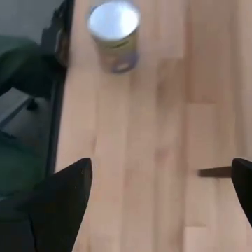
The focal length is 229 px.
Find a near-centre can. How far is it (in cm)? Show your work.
Pixel: (114, 24)
Opposite edges: (91, 37), (137, 37)
Apparent size = 137 - 91 = 46 px
Actual size ~ 6.0 cm
Distance = focal length * actual size / apparent size = 229 * 6.0 / 46 = 29.9 cm
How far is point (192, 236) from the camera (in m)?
0.328
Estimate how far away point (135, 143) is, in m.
0.352
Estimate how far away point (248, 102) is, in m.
0.373
